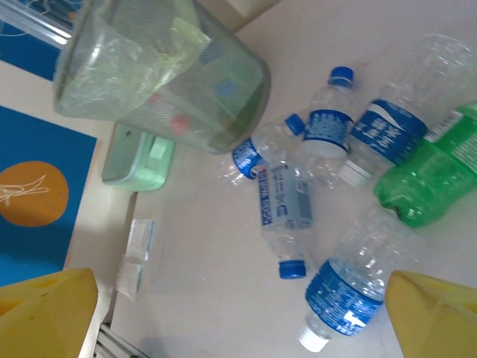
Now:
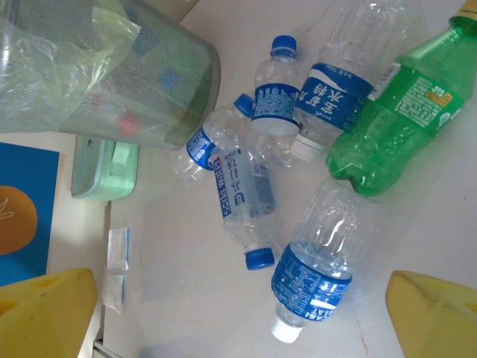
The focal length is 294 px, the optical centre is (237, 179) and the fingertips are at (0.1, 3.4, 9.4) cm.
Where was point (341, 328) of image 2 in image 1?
[366, 346]
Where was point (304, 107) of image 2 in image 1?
[360, 137]
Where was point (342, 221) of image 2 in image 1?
[385, 247]
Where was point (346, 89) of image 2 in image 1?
[404, 128]
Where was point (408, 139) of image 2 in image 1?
[460, 182]
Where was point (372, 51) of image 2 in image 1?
[433, 97]
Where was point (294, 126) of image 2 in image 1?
[343, 151]
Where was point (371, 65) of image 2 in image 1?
[429, 108]
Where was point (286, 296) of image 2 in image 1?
[321, 307]
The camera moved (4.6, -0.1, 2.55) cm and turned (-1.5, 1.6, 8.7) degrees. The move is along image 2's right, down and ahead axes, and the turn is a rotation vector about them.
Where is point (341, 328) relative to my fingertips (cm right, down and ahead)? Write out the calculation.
Same point in image 1: (366, 346)
Lens distortion: small
Corrected for the turn = (366, 346) rotated by (1.5, -1.6, -8.7) degrees = (377, 314)
Disparity in x = 377 - 341 = 36 px
Pixels from centre = 377 - 237 = 140 px
Depth = (focal length * move right - pixels from centre * move ahead) / disparity = (294 * 4.6 - 140 * 2.55) / 36 = (1352.4 - 357) / 36 = 995.4 / 36 = 27.6 cm
Right of the camera ~ 9.9 cm
Down from the camera ~ 14.2 cm
Offset = (right, down, depth) - fingertips = (9.9, 14.2, 27.6) - (0.1, 3.4, 9.4) = (9.8, 10.8, 18.2) cm
If I closed now, would that point be between the fingertips? no
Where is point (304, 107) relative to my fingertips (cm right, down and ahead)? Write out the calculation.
Same point in image 1: (360, 137)
Lens distortion: small
Corrected for the turn = (360, 137) rotated by (1.5, -1.6, -8.7) degrees = (343, 112)
Disparity in x = 343 - 304 = 39 px
Pixels from centre = 343 - 237 = 106 px
Depth = (focal length * move right - pixels from centre * move ahead) / disparity = (294 * 4.6 - 106 * 2.55) / 39 = (1352.4 - 270.3) / 39 = 1082.1 / 39 = 27.7 cm
Right of the camera = (x - centre x) * depth / focal length = (304 - 237) * 27.7 / 294 = 6.3 cm
Down from the camera = (y - centre y) * depth / focal length = (107 - 179) * 27.7 / 294 = -6.8 cm
Offset = (right, down, depth) - fingertips = (6.3, -6.8, 27.7) - (0.1, 3.4, 9.4) = (6.2, -10.2, 18.3) cm
If I closed now, would that point be between the fingertips? no
